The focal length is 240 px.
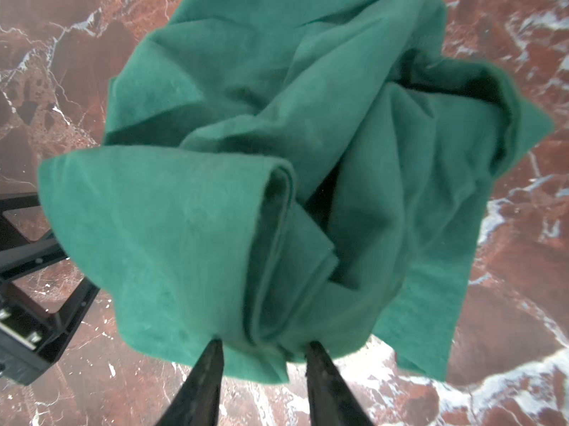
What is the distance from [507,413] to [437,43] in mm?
211

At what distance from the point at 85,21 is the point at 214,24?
0.548 feet

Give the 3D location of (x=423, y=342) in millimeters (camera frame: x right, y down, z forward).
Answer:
(86, 76, 160)

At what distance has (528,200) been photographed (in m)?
0.152

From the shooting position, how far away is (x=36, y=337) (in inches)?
4.53

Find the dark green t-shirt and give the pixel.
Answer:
[261, 165]

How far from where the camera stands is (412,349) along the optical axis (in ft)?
0.531

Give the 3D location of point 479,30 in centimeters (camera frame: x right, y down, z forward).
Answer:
(11.3, -10.0, 15.3)

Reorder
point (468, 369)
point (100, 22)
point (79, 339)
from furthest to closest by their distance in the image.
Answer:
1. point (79, 339)
2. point (100, 22)
3. point (468, 369)

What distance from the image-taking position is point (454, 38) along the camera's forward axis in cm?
15.5

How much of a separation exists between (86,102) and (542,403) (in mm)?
396

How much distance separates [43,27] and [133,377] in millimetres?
332

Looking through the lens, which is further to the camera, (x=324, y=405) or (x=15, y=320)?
(x=15, y=320)

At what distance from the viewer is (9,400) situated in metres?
0.250

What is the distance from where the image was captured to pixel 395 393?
0.170m

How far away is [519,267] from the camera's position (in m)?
0.154

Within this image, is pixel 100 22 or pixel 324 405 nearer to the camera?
pixel 324 405

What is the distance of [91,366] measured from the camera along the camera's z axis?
222 millimetres
